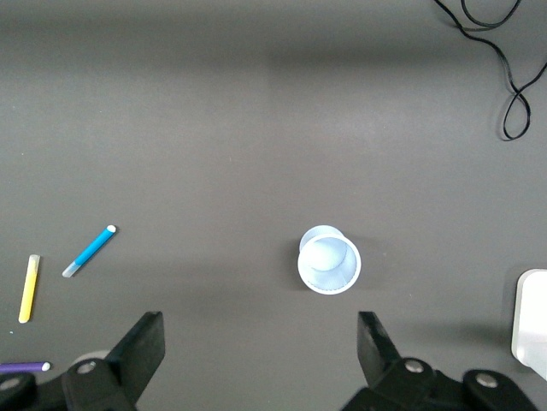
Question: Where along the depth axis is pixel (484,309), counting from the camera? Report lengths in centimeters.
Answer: I'd estimate 57 centimeters.

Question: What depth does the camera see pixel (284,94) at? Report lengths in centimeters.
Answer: Around 55 centimeters.

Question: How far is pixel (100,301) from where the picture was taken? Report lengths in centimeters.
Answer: About 61 centimeters from the camera.

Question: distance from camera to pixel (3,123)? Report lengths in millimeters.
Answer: 583 millimeters or so.

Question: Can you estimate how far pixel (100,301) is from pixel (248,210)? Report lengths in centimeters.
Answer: Straight line: 33 centimeters.

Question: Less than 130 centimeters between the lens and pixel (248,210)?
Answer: yes

